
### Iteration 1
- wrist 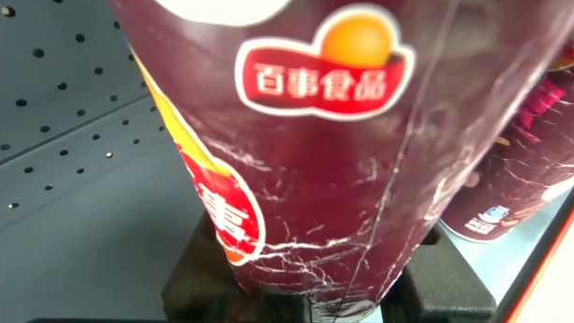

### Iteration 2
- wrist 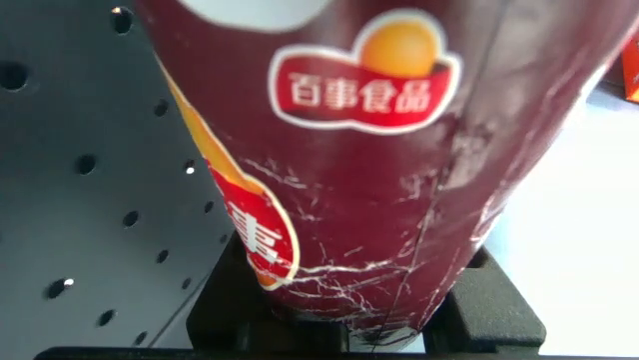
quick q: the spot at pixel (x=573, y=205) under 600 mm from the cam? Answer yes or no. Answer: yes
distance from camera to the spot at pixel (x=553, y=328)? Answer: I'd estimate 199 mm.
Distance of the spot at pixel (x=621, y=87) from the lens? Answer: Somewhere near 352 mm.
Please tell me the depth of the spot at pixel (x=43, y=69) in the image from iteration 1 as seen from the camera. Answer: Around 180 mm.
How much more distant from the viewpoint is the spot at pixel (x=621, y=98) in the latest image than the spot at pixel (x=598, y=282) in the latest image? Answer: The gap is 130 mm.
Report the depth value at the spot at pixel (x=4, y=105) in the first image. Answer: 176 mm or so.
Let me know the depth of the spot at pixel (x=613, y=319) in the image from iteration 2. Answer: The depth is 203 mm.
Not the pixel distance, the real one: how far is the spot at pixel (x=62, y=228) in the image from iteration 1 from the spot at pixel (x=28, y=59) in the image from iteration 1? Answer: Just about 122 mm.
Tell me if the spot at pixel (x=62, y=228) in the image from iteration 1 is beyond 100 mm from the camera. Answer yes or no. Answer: yes
